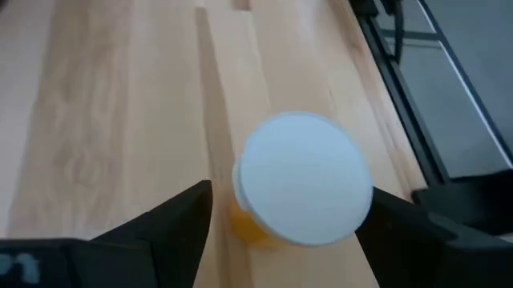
estimated width of the white cap: 0.040 m
